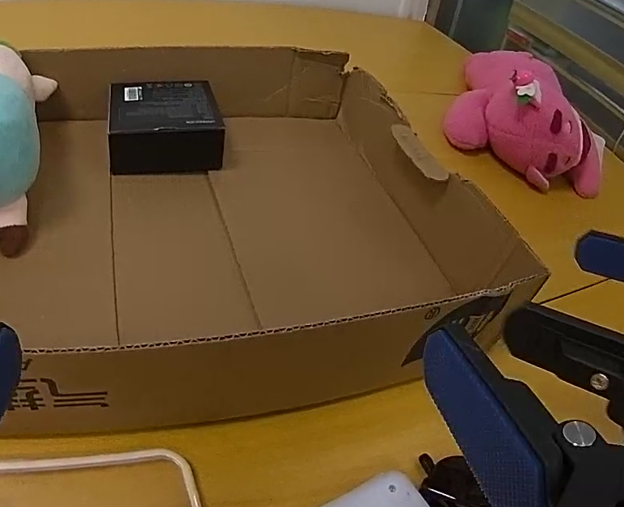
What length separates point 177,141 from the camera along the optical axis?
0.394 metres

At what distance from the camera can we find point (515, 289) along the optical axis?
11.30 inches

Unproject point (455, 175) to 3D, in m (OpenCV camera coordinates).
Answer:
(0.116, -0.059, 0.385)

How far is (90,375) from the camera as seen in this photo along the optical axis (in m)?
0.199

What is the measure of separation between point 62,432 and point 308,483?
13.5 cm

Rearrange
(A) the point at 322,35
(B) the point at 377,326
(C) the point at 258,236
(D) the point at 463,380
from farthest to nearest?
(A) the point at 322,35 → (C) the point at 258,236 → (B) the point at 377,326 → (D) the point at 463,380

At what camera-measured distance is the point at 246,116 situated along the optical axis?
1.681ft

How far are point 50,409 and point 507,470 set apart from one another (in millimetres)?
209

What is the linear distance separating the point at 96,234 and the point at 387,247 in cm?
23.1

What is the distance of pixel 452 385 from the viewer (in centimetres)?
10.3

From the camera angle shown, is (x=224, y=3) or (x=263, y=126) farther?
(x=224, y=3)

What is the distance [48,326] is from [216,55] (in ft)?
1.032

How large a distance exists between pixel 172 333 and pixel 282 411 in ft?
0.273

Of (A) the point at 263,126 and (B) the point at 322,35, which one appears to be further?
(B) the point at 322,35

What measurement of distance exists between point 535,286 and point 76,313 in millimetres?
294

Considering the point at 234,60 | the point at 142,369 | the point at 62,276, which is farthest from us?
the point at 234,60

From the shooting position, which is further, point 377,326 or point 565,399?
point 565,399

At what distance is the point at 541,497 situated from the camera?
68 mm

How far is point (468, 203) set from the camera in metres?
0.374

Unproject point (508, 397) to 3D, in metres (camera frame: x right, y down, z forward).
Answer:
(0.038, 0.028, 0.086)

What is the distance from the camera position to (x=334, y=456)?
272 mm

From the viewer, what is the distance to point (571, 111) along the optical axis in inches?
20.83

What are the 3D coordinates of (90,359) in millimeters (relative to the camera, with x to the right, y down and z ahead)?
(-91, 47, 192)
